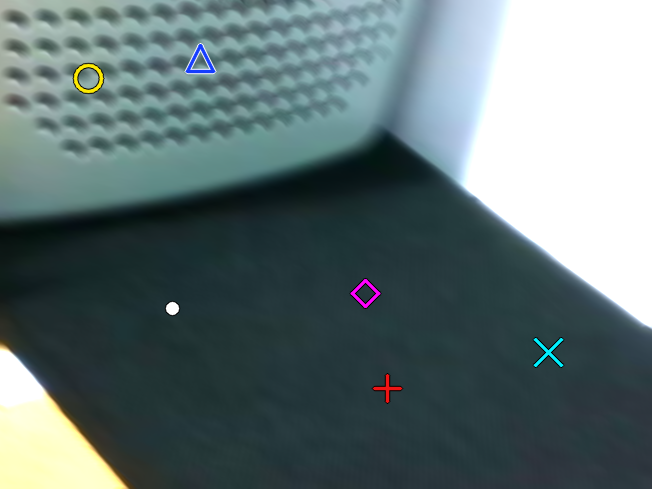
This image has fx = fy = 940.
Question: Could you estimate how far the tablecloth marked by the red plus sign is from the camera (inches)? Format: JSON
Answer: {"answer_in": 12.7}

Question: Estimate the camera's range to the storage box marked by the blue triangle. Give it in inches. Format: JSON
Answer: {"answer_in": 13.8}

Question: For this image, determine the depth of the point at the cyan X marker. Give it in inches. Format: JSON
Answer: {"answer_in": 14.1}

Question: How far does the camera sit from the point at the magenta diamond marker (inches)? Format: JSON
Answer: {"answer_in": 14.4}

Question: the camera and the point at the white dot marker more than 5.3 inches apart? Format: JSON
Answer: {"answer": true}

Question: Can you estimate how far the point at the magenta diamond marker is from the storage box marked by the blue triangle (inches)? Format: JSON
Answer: {"answer_in": 4.2}

